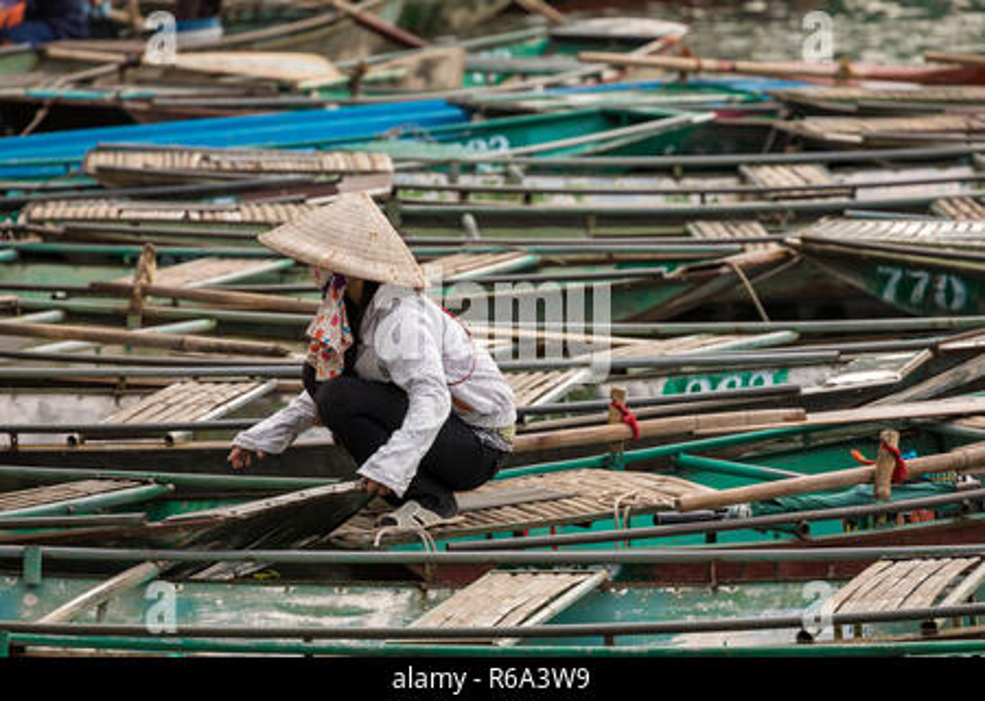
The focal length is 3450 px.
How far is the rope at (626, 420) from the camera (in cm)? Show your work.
Endpoints: (612, 400), (640, 436)
Actual span ≈ 16.0 cm
Apparent span = √((640 − 612)² + (436 − 400)²) = 46 px
Depth = focal length × actual span / apparent span = 3450 × 16.0 / 46 = 1200.0 cm
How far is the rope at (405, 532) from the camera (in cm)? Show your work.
Endpoints: (372, 538), (435, 542)
Actual span ≈ 20.0 cm
Apparent span = √((435 − 372)² + (542 − 538)²) = 63 px
Depth = focal length × actual span / apparent span = 3450 × 20.0 / 63 = 1095.2 cm
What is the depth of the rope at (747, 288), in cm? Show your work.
Endpoints: (732, 262), (768, 322)
Actual span ≈ 33.5 cm
Apparent span = √((768 − 732)² + (322 − 262)²) = 70 px
Depth = focal length × actual span / apparent span = 3450 × 33.5 / 70 = 1651.1 cm
